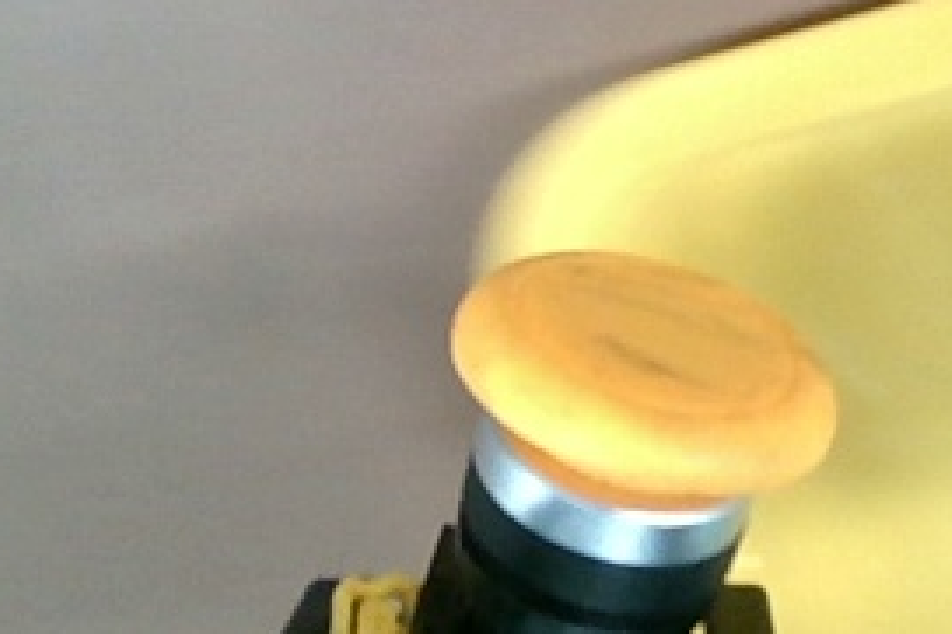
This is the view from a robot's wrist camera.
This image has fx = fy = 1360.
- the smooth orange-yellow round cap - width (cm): 4
